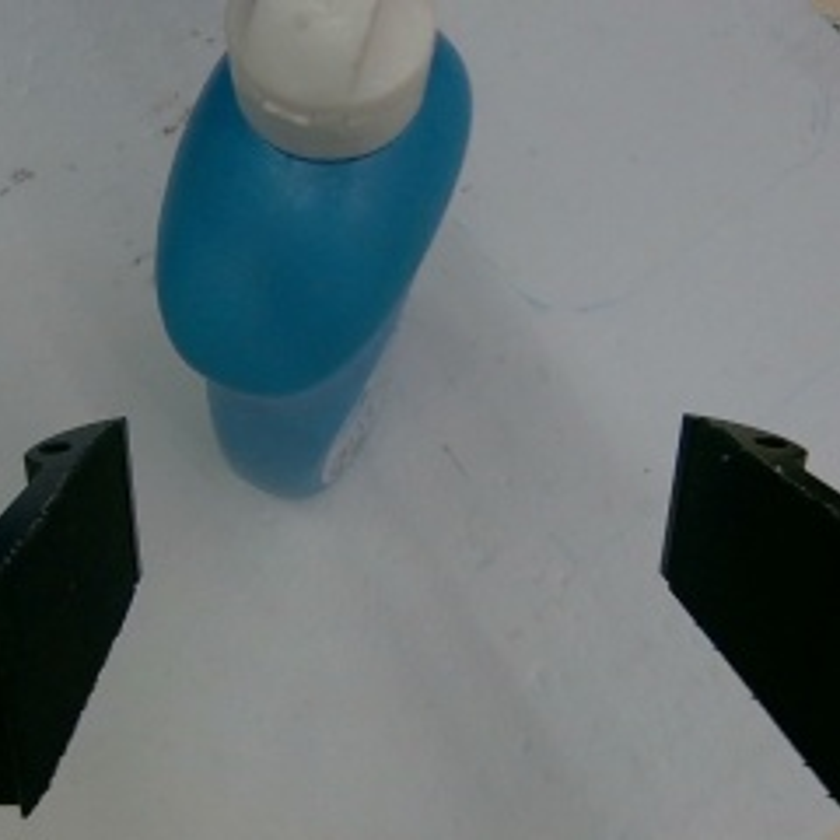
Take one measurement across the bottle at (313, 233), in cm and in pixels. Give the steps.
True size ≈ 4.8 cm
Edge pixels: (170, 183), (414, 269)
Apparent size = √((414 - 170)² + (269 - 183)²) = 259 px
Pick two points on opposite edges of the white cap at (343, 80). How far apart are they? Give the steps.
True size ≈ 2.9 cm
Edge pixels: (236, 80), (425, 80)
Apparent size = 425 - 236 = 189 px
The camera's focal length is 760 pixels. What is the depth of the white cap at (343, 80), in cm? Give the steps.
Depth = focal length · true size / apparent size = 760 · 2.9 / 189 = 11.7 cm
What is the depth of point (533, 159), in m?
0.324
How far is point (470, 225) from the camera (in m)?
0.315
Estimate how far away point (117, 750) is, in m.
0.264
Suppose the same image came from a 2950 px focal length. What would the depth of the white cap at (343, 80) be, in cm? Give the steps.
Depth = focal length · true size / apparent size = 2950 · 2.9 / 189 = 45.3 cm
